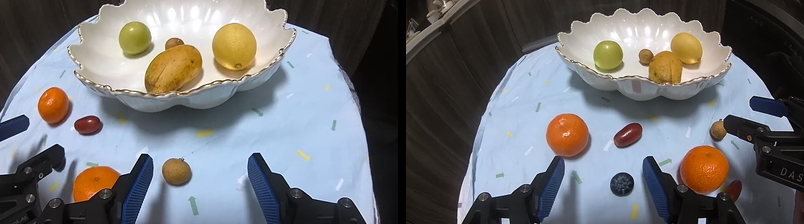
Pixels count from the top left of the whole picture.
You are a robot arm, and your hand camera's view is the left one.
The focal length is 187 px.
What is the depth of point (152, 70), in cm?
18.7
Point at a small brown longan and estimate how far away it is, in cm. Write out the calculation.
Position in the image: (176, 171)
Edges: (161, 172), (191, 172)
Size in the image = 191 - 161 = 30 px
True size ≈ 2.4 cm
Distance from the camera = focal length · true size / size in the image = 187 · 2.4 / 30 = 15.0 cm
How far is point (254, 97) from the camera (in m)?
0.201
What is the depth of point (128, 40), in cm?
22.7
